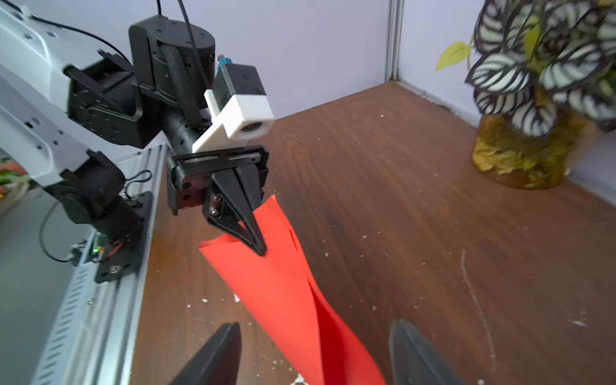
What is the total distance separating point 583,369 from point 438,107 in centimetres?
55.7

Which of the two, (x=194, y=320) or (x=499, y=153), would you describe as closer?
(x=194, y=320)

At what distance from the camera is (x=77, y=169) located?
0.364 m

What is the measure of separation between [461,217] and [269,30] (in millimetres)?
597

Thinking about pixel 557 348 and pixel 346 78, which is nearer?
pixel 557 348

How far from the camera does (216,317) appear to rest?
0.340 meters

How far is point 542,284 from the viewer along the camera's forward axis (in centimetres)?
29.5

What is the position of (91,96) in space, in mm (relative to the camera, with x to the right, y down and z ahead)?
(-230, -95, 256)

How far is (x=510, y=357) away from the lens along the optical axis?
0.250 m

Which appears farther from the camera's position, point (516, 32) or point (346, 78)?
point (346, 78)

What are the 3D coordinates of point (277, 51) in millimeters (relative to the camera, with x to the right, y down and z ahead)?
(-82, -353, 657)

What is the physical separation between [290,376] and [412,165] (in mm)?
411

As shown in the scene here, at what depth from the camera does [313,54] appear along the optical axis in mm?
692

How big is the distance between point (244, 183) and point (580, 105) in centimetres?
32.8

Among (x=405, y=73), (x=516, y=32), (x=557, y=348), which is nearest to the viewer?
(x=557, y=348)

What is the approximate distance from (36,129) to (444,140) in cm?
70.0

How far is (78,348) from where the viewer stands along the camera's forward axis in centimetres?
34.5

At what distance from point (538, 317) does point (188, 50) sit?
45.4 cm

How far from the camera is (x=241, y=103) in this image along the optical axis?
19.0 cm

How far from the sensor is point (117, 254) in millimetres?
444

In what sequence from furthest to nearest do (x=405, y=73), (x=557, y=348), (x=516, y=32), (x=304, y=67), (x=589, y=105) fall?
(x=405, y=73) → (x=304, y=67) → (x=516, y=32) → (x=557, y=348) → (x=589, y=105)

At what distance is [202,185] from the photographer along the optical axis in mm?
233

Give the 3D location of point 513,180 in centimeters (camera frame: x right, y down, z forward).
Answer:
(34.1, -1.9, 40.2)
